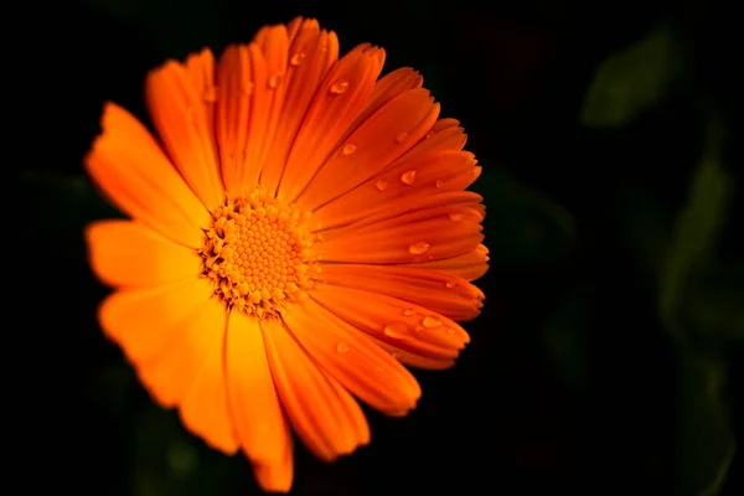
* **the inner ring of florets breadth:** 1.5 centimetres
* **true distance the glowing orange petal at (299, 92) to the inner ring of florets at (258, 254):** 2.5 centimetres
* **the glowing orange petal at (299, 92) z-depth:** 15.6 centimetres
